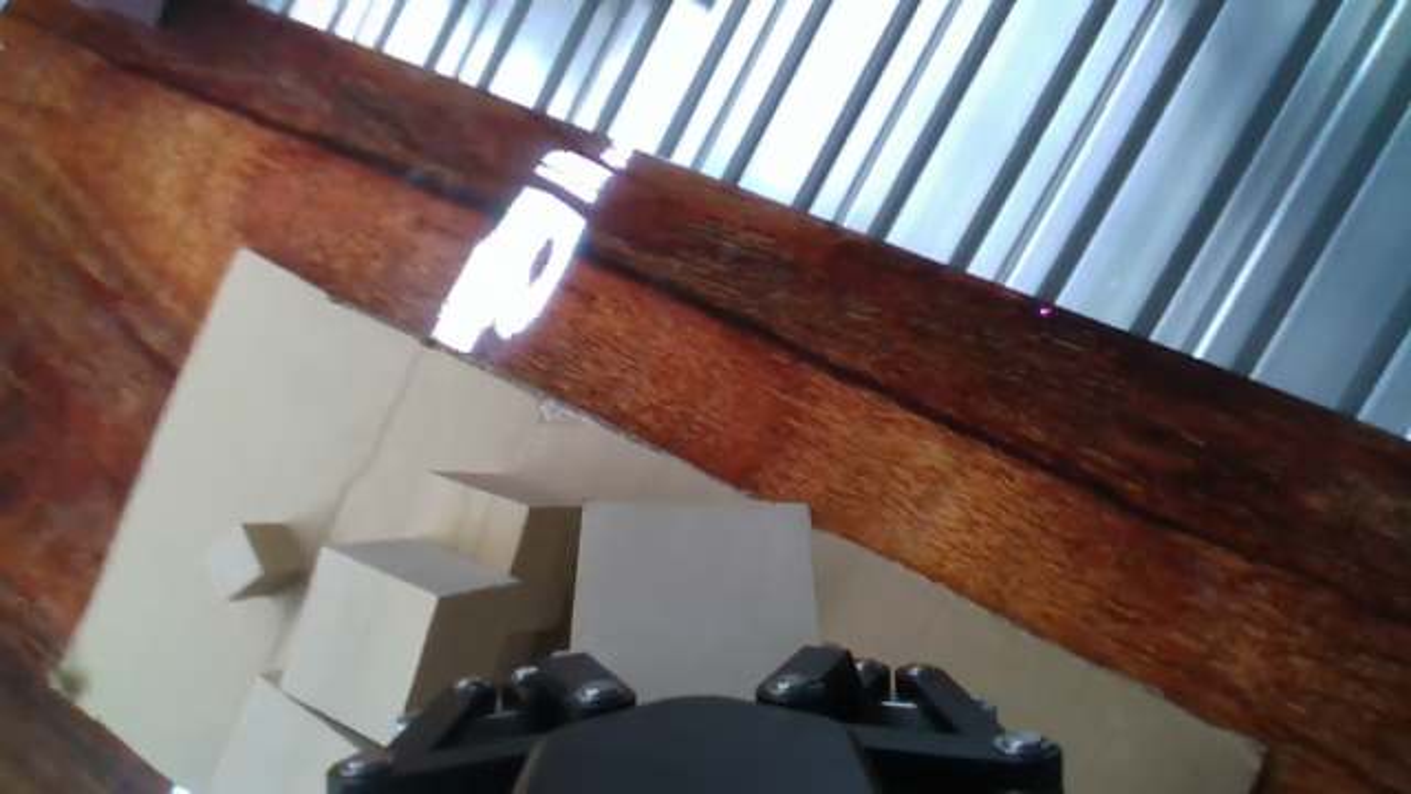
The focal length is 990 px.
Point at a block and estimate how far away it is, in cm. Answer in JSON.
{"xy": [408, 618], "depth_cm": 37.8}
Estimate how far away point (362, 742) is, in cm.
38.9
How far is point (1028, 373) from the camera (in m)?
0.428
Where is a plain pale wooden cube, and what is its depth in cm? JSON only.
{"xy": [256, 561], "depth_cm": 51.7}
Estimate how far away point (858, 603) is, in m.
0.438
